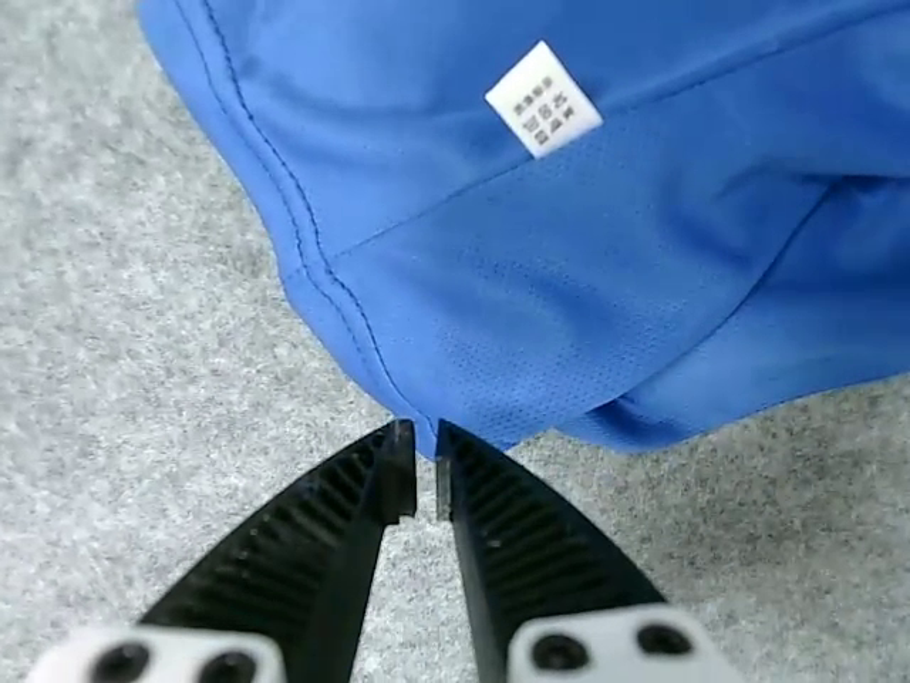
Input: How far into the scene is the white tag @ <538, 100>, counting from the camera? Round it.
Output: Its depth is about 15 centimeters.
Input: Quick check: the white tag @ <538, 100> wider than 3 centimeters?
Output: no
